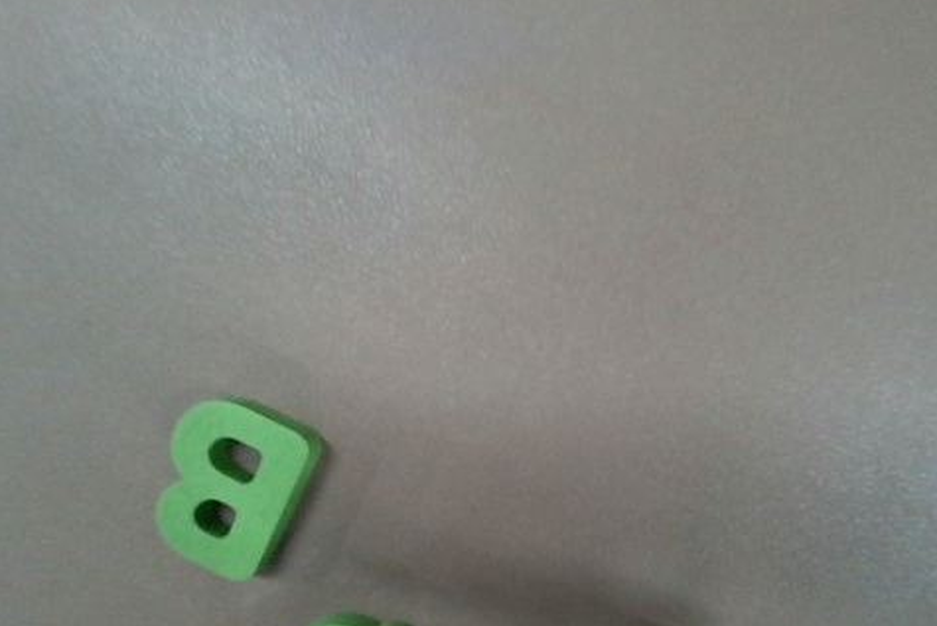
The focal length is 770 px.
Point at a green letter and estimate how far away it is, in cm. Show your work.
Position in the image: (225, 516)
Opposite edges: (193, 560), (262, 407)
Apparent size = √((262 − 193)² + (560 − 407)²) = 168 px
True size ≈ 3.2 cm
Depth = focal length × true size ÷ apparent size = 770 × 3.2 ÷ 168 = 14.7 cm
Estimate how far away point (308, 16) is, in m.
0.141
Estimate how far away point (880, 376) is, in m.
0.144
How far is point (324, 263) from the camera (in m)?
0.145
